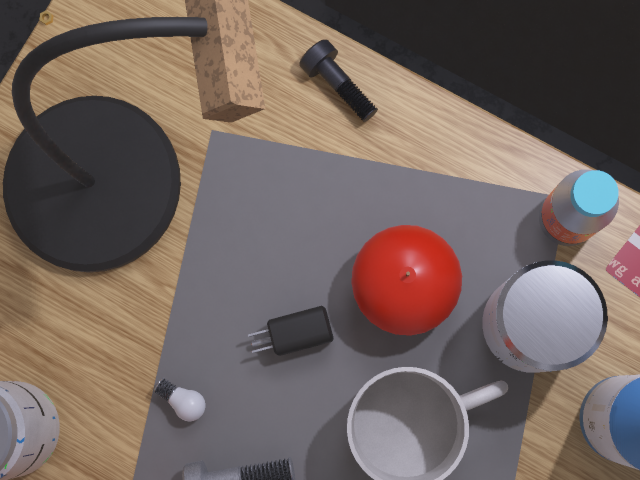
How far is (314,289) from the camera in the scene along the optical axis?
0.835 metres

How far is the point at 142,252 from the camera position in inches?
32.89

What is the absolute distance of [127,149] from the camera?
842mm

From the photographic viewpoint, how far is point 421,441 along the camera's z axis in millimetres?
811

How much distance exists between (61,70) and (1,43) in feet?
3.486

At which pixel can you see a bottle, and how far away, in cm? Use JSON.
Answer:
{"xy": [579, 207], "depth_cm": 72.4}

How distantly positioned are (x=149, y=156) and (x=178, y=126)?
0.126 feet

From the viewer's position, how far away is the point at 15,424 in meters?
0.739

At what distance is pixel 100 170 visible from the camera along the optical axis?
33.10 inches

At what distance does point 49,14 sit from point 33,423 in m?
0.334

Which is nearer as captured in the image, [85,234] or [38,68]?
[38,68]

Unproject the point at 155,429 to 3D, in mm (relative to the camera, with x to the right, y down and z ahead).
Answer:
(-127, 147, 828)

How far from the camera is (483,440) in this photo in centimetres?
81.3

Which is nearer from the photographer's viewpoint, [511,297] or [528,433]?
[511,297]

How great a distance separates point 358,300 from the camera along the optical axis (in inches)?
30.82

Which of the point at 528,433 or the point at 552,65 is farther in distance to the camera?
the point at 552,65

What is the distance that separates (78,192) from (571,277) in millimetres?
383

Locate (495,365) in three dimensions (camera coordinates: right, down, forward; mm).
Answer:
(134, 96, 820)

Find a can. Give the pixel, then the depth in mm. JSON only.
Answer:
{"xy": [545, 318], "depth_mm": 713}
